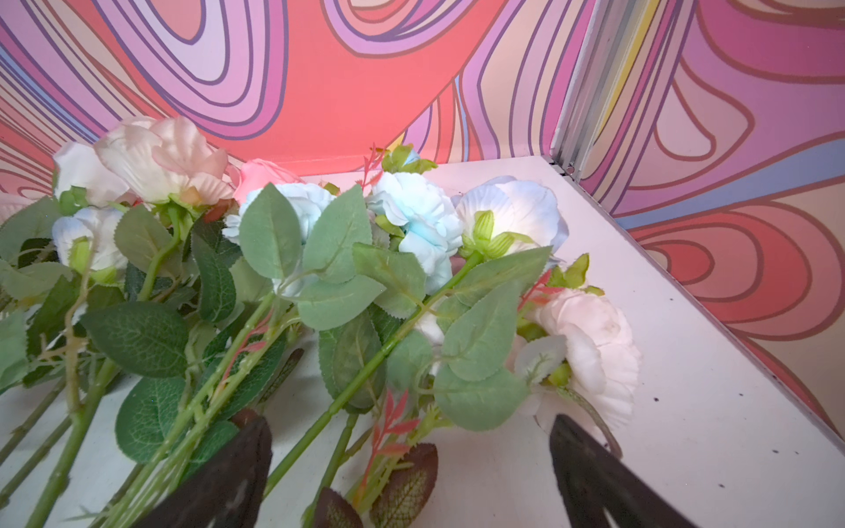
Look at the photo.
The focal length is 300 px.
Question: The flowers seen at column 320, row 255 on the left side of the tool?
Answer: Yep

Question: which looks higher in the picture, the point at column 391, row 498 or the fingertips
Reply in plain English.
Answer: The fingertips are higher in the picture.

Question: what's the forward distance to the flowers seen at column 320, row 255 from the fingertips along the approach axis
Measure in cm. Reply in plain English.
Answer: The remaining forward travel before the fingers are even with the flowers seen at column 320, row 255 is 7.7 centimetres.

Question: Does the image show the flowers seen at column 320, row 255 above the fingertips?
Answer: Yep.

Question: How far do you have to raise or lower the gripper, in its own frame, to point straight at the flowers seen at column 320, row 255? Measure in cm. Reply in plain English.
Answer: The up/down move of the end effector in its own frame that lines it up with the flowers seen at column 320, row 255 is 2.2 centimetres up.

